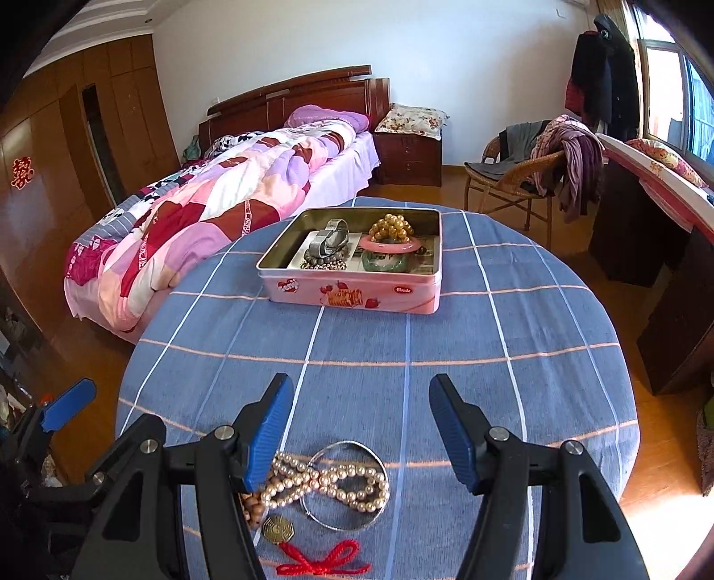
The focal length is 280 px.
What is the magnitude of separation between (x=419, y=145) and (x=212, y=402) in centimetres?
209.2

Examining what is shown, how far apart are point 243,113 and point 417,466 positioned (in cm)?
291.1

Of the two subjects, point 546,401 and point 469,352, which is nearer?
point 546,401

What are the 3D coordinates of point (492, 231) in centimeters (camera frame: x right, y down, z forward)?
(19.1, -11.0, 35.2)

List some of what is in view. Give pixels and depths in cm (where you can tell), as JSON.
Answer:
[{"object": "dark desk", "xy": [646, 232]}, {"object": "thin silver bangle", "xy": [343, 483]}, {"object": "pink open tin", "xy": [352, 258], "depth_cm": 34.9}, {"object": "red cord", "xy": [321, 560]}]

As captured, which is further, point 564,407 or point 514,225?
point 514,225

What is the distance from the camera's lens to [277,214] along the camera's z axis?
30.03 inches

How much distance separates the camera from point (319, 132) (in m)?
1.366

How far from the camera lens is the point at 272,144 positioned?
1467 millimetres

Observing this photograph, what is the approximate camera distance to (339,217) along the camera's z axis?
378mm

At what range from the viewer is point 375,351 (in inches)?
9.66

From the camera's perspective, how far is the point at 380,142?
1823mm

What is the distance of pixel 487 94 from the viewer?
155.4 cm

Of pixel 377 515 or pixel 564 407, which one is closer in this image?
pixel 377 515

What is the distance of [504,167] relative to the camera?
106.8cm

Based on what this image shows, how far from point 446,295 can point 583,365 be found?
0.165 m

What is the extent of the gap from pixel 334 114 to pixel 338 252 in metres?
1.856

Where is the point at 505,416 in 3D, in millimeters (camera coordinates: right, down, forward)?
(111, 83, 177)
